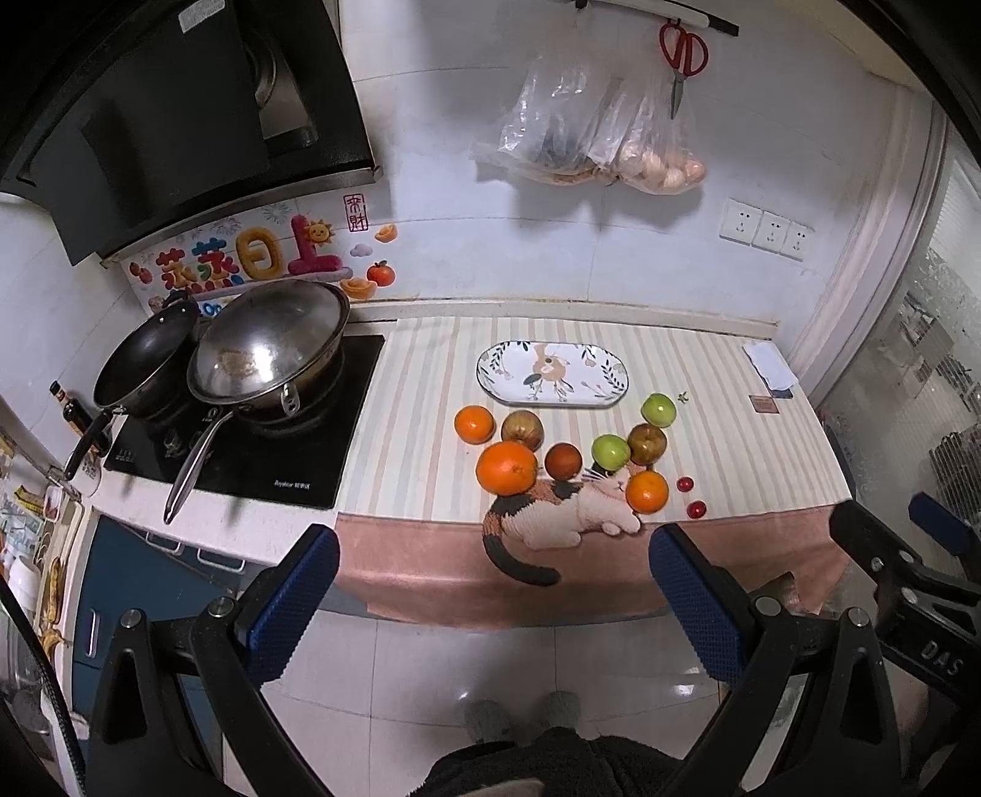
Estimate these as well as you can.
Depth reading at the patterned oval plate? A rough figure will do. Tell me briefly.

The depth is 70 centimetres.

Depth reading at the pan seen at (263, 355)? A rough figure will do. Tell me briefly.

The depth is 49 centimetres.

How far does the patterned oval plate extend at its longest? A rough figure will do. Tell me briefly.

Probably 28 centimetres.

